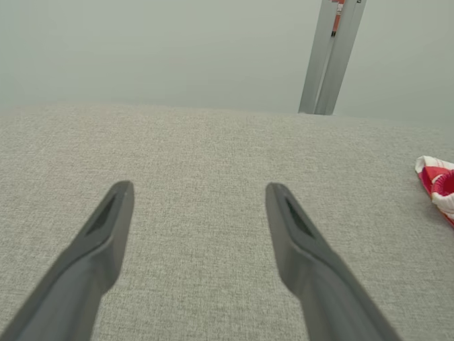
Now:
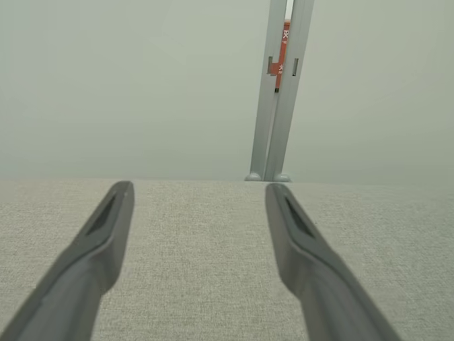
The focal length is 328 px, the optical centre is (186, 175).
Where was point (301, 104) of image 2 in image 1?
[364, 34]
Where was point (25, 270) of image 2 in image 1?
[83, 177]
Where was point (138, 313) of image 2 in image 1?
[196, 219]
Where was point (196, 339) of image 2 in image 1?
[256, 246]
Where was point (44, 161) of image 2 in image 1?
[88, 92]
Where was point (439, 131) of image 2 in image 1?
out of view
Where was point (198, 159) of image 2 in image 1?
[244, 93]
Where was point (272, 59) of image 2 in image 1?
out of view
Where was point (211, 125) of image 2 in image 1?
[261, 55]
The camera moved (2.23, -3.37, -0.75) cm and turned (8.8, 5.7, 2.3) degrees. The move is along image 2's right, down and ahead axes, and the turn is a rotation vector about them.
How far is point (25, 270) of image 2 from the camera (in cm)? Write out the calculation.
In image 1: (83, 177)
Lens distortion: small
Corrected for the turn = (83, 177) rotated by (-8.8, -5.7, -2.3) degrees = (45, 234)
Parallax in y = 234 - 270 = -36 px
Pixels from centre = 234 - 175 = 59 px
Depth = (focal length * move down - pixels from centre * move ahead) / parallax = (328 * (-3.37) - 59 * (-0.75)) / (-36) = (-1105.36 - (-44.25)) / (-36) = -1061.11 / (-36) = 29.5 cm
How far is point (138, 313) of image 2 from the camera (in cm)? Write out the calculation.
In image 1: (196, 219)
Lens distortion: small
Corrected for the turn = (196, 219) rotated by (-8.8, -5.7, -2.3) degrees = (166, 272)
Parallax in y = 272 - 313 = -41 px
Pixels from centre = 272 - 175 = 97 px
Depth = (focal length * move down - pixels from centre * move ahead) / parallax = (328 * (-3.37) - 97 * (-0.75)) / (-41) = (-1105.36 - (-72.75)) / (-41) = -1032.61 / (-41) = 25.2 cm
